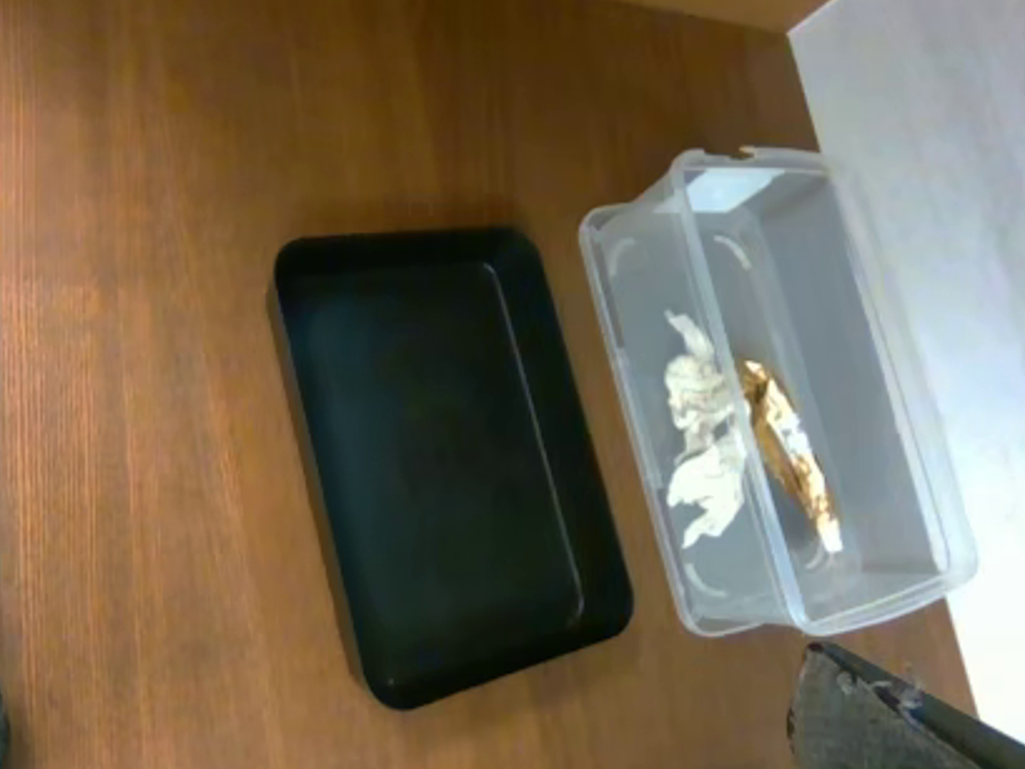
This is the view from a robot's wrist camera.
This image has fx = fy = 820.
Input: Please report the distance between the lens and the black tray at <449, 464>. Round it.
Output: Roughly 0.52 m.
